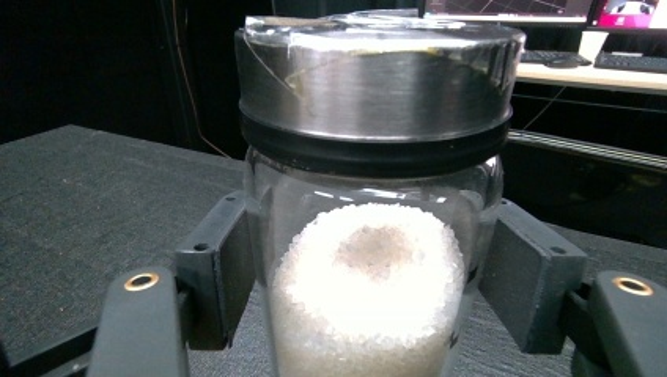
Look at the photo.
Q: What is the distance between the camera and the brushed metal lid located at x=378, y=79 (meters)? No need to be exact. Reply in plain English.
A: Along the camera's viewing axis, the brushed metal lid located at x=378, y=79 is 0.05 m out.
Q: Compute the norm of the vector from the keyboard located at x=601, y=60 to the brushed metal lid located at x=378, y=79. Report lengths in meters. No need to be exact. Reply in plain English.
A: The actual distance between the keyboard located at x=601, y=60 and the brushed metal lid located at x=378, y=79 is close to 1.54 m.
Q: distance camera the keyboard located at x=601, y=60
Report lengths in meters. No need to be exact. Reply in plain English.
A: The distance from the camera to the keyboard located at x=601, y=60 is 1.20 m.
